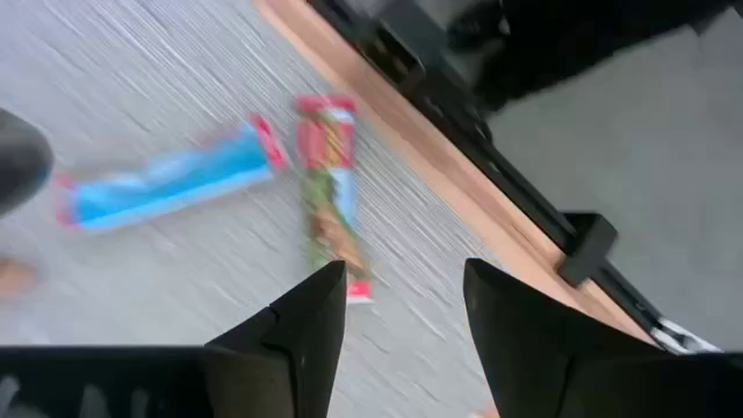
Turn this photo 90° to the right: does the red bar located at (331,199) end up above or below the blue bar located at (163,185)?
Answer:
below
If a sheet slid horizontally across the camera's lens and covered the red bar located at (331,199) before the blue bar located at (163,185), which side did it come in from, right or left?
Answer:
right
